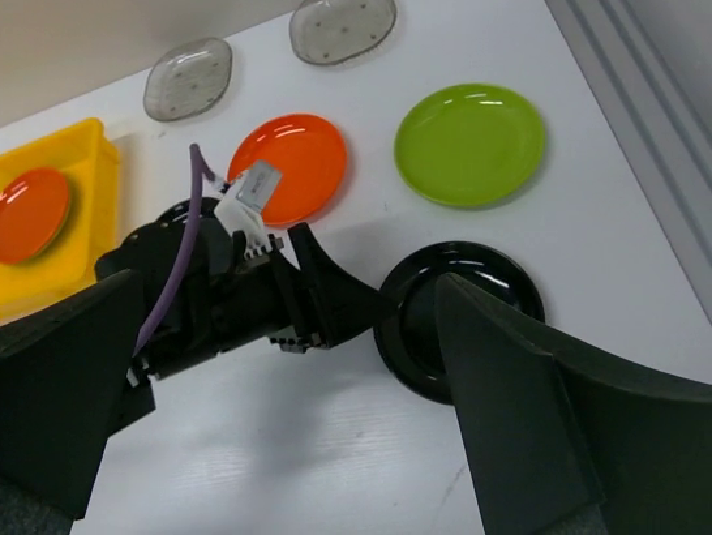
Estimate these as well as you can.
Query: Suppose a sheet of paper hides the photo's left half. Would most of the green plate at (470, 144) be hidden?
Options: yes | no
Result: no
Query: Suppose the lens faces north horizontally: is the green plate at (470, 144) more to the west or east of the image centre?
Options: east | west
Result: east
